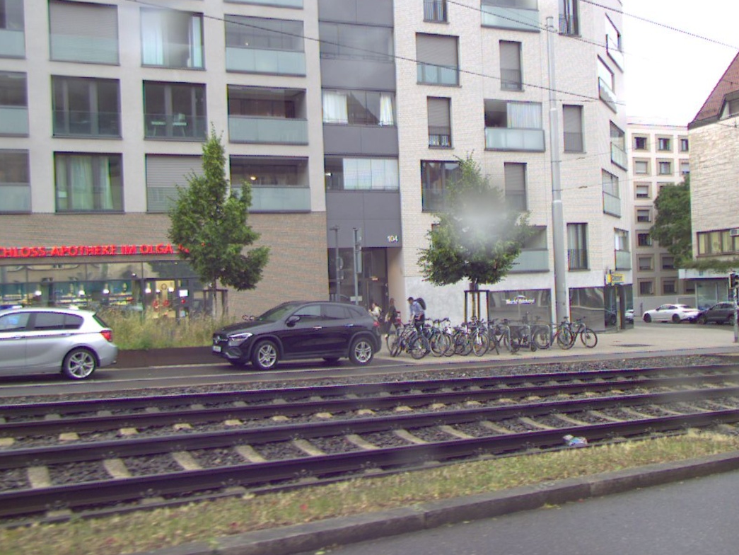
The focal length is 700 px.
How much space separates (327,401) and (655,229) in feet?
251

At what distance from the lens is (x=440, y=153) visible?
32.8m

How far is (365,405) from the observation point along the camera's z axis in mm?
9902

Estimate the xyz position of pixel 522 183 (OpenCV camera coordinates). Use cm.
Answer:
(751, -443, 3459)

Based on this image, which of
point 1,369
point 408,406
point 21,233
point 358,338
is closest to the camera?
point 408,406

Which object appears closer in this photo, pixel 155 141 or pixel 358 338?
pixel 358 338

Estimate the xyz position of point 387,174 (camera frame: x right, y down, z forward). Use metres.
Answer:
(0.82, -4.54, 32.14)

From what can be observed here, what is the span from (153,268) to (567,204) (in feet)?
66.8

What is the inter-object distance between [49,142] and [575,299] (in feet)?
183

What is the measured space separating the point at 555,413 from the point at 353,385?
357 centimetres

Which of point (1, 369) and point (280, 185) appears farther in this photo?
point (280, 185)

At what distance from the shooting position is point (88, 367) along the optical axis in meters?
14.3

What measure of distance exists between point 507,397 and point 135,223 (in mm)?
21276

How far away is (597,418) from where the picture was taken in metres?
9.29

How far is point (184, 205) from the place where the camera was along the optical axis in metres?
21.2

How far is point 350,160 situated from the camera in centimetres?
3144

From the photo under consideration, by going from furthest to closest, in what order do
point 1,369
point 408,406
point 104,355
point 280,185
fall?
point 280,185, point 104,355, point 1,369, point 408,406

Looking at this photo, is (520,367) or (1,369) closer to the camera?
(1,369)

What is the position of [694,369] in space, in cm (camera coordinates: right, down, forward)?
(730, 199, 1585)

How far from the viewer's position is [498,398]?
402 inches

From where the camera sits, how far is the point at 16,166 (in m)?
31.4

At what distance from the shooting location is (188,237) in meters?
21.5

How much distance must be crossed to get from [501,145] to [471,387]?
24753mm
